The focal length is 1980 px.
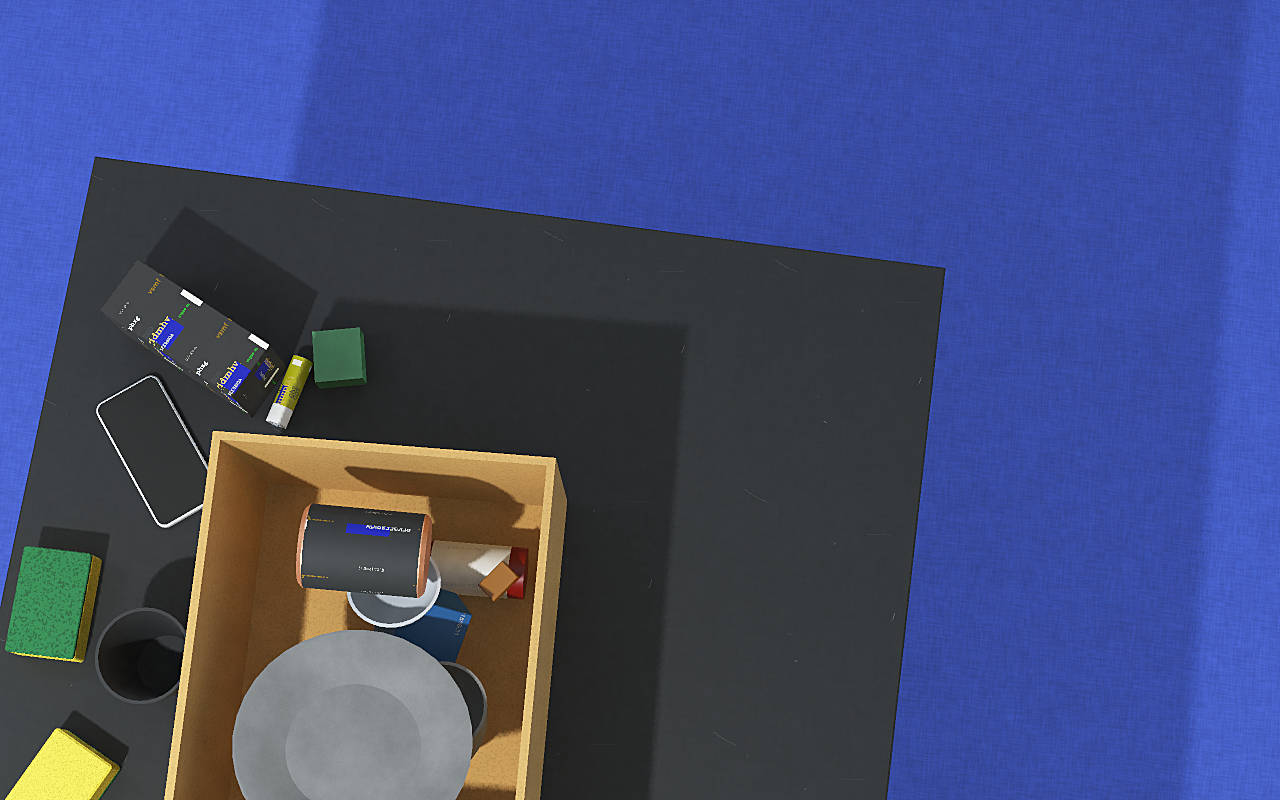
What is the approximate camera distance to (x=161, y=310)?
187.6 cm

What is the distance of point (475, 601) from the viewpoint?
1906mm

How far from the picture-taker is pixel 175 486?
192.8 centimetres

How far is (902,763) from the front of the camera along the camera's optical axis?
269.0 cm

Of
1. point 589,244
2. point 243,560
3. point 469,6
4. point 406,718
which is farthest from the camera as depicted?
point 469,6

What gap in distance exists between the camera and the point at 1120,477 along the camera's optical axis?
9.101 ft

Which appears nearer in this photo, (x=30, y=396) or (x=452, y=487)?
(x=452, y=487)

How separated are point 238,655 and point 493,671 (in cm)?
24.0

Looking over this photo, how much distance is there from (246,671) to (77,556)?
194 millimetres

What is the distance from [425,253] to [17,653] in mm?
551

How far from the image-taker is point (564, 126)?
289.5 cm

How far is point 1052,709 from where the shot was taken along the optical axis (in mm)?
2704

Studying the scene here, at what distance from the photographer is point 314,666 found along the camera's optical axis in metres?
1.734

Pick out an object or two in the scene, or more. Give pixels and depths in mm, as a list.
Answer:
- battery (289, 391): 1935 mm
- can (364, 550): 1702 mm

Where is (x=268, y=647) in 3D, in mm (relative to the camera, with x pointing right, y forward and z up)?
(-356, 1898, -237)

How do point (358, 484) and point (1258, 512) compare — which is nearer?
point (358, 484)

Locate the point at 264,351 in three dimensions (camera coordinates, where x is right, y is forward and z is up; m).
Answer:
(-0.354, 1.867, 0.046)

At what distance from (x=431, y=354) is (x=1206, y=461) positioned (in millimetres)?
1298
